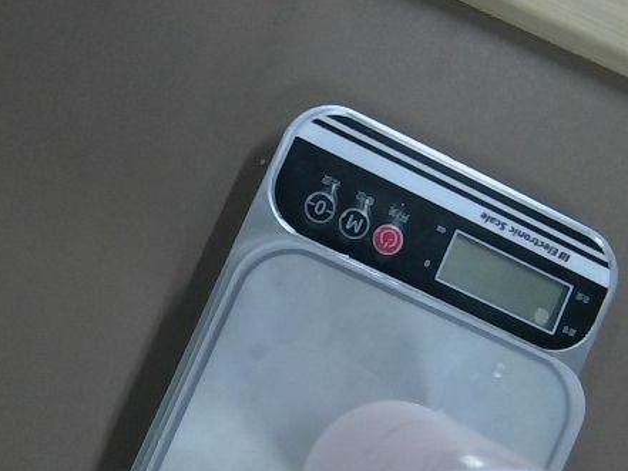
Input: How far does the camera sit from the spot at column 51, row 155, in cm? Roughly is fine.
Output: 25 cm from the camera.
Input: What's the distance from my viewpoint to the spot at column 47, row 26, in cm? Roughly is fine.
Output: Approximately 25 cm.
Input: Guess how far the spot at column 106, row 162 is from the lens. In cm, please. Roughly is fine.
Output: 25 cm from the camera.
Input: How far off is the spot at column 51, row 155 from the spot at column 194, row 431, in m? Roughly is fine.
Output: It's about 0.12 m.
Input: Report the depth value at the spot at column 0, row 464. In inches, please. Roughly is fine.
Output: It's roughly 10 in from the lens.
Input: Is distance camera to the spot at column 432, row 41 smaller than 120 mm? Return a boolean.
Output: false
